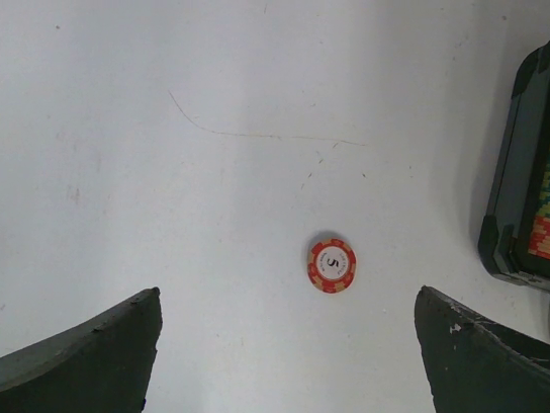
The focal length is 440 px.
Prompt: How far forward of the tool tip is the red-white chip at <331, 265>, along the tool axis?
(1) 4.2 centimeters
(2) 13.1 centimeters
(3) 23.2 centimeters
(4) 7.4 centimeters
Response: (2) 13.1 centimeters

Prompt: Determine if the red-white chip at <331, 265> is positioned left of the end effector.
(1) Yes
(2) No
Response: (2) No

